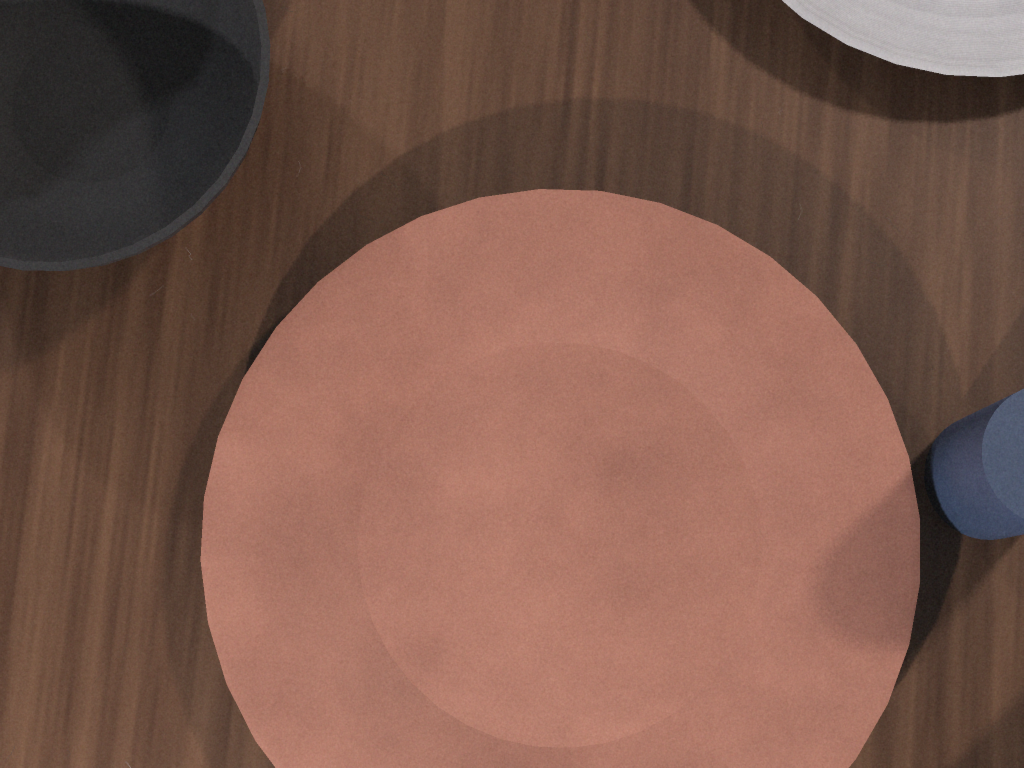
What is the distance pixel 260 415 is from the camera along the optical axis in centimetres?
60.1

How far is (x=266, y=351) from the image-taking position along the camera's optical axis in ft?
1.974

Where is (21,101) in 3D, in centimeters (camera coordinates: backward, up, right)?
(-63.0, 10.2, -17.7)

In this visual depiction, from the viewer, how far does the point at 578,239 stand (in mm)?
611

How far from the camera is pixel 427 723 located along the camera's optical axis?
23.48 inches

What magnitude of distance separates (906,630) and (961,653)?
0.031 m

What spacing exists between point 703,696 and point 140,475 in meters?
0.211

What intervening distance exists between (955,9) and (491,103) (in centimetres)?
17.0

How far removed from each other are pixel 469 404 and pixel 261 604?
0.327ft

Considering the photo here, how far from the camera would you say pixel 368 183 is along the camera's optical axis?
630 millimetres

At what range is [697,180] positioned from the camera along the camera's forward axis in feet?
2.066

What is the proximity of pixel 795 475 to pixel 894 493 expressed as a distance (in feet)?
0.112

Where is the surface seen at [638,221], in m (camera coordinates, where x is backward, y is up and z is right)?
(-0.610, 0.057, 0.044)

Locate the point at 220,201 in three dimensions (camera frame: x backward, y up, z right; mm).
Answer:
(-629, 66, -105)

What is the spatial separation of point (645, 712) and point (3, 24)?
33.4 cm

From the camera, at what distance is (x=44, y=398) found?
0.619 meters

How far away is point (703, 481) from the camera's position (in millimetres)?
610

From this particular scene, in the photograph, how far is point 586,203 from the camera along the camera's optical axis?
2.000 ft
